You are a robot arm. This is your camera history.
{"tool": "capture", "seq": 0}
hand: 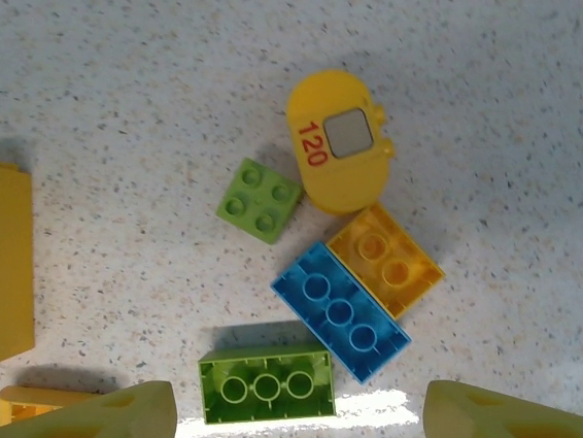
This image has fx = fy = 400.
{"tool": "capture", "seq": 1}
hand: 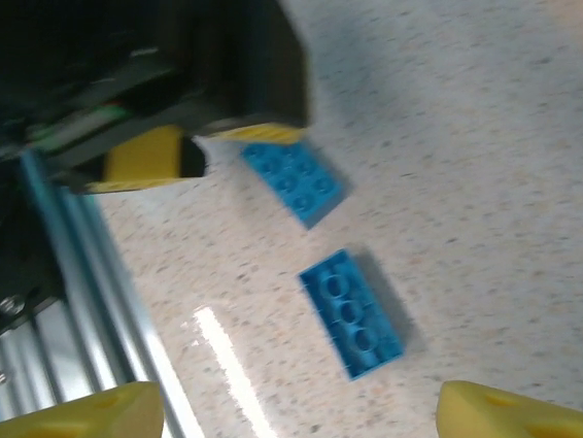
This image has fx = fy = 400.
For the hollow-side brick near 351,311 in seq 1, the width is 3.1 centimetres.
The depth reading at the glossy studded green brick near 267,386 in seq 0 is 19.6 centimetres.
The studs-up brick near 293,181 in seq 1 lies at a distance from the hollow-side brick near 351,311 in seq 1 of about 8.5 centimetres.
